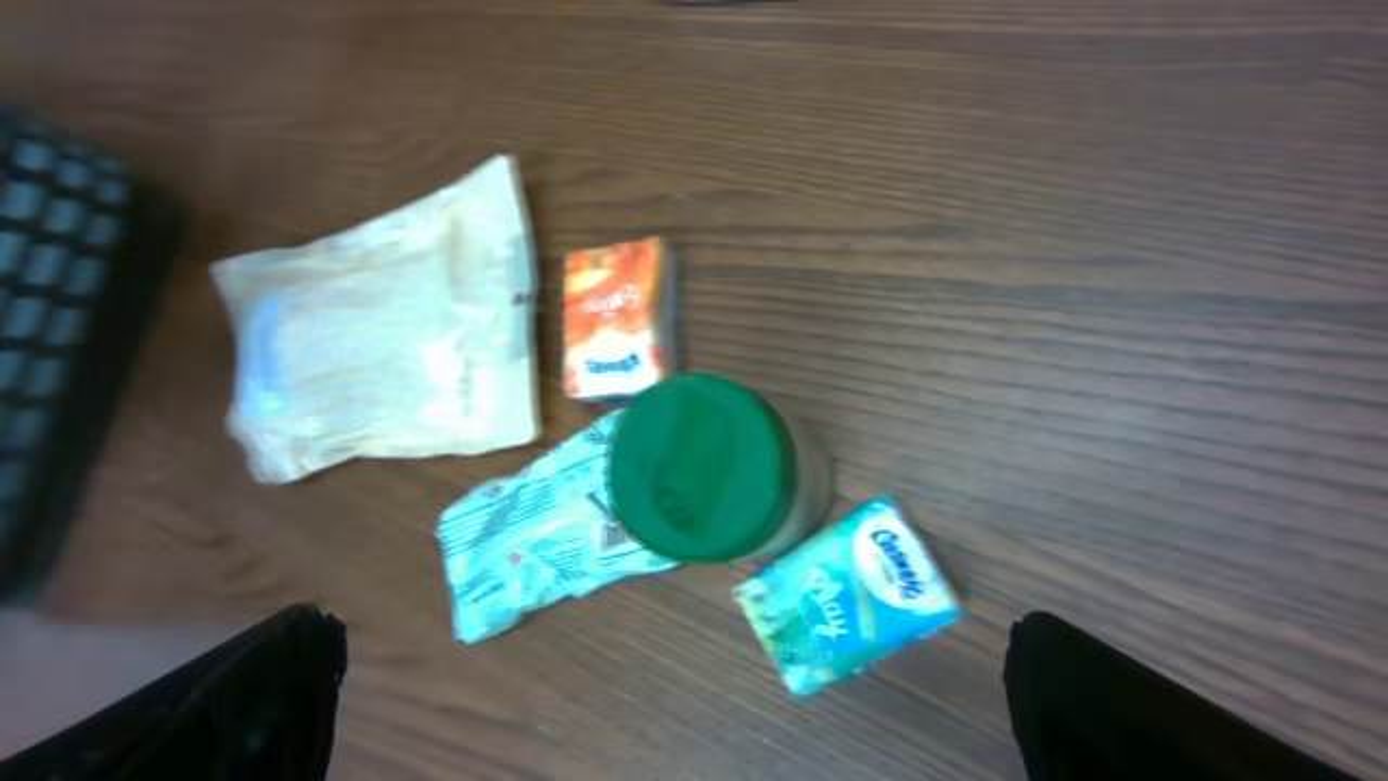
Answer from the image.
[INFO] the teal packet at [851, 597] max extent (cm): 7.3
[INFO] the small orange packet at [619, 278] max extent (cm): 7.6
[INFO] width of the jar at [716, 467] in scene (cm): 6.2
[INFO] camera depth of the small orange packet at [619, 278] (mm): 337
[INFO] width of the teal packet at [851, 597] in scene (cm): 4.9
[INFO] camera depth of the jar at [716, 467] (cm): 24.0
